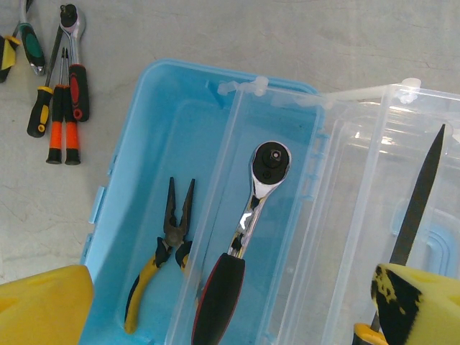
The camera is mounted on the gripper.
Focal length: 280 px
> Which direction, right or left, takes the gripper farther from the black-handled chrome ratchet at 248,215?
left
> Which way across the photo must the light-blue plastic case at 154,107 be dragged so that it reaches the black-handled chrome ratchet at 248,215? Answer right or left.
right
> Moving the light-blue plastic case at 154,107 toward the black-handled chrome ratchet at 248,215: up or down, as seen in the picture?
down
